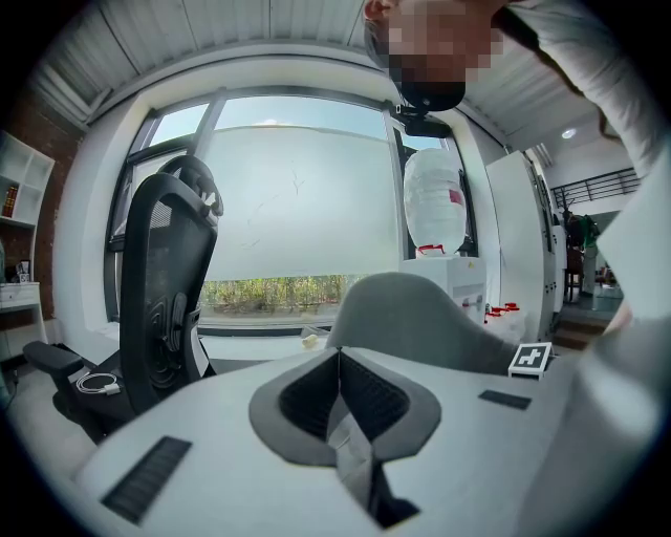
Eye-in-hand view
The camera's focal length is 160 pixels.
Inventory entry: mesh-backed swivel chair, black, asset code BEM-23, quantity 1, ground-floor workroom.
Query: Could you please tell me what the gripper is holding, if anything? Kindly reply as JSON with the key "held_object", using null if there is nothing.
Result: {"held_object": null}
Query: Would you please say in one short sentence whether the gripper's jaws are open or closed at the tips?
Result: The gripper's jaws are closed at the tips.
Query: What is the depth value of the chair at (414, 314)?
Result: Roughly 33.0 cm
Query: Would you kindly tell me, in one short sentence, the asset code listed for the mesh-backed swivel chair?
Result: The asset code listed for the chair is BEM-23.
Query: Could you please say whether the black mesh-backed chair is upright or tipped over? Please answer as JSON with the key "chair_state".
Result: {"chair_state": "upright"}
Query: how far apart the spot at (312, 159) and the chair at (414, 314)
Result: Roughly 124.9 cm
